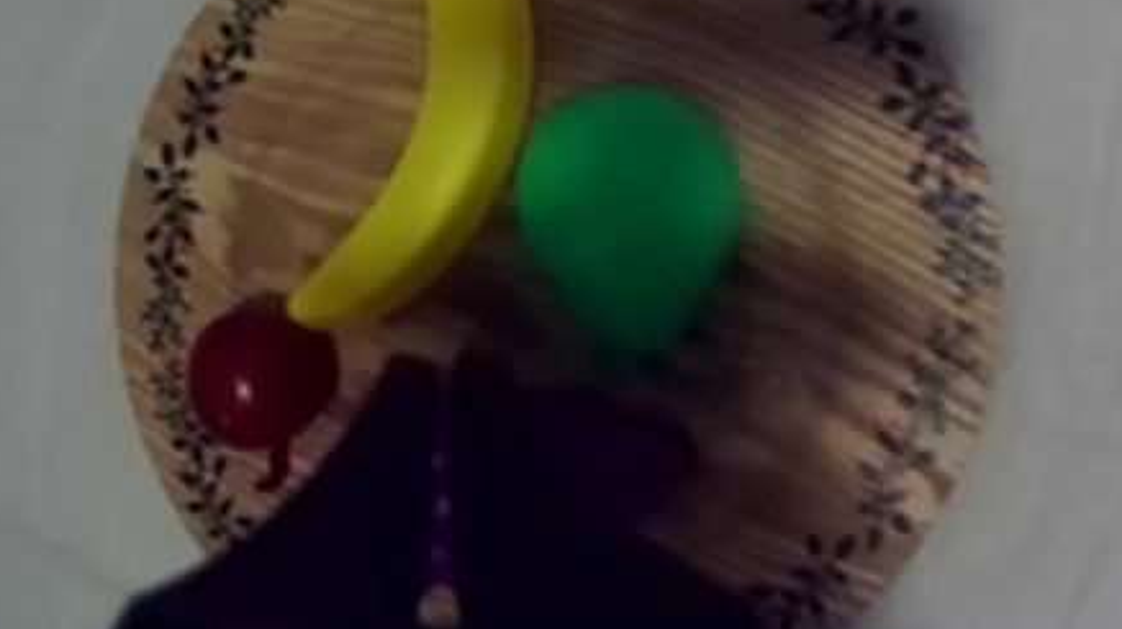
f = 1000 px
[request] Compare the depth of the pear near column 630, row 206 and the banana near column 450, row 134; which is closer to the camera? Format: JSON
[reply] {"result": "pear"}
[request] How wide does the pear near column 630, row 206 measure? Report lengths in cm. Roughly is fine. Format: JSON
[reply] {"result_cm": 6}
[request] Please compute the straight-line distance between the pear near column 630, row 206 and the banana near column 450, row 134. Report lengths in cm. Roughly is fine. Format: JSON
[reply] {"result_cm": 7}
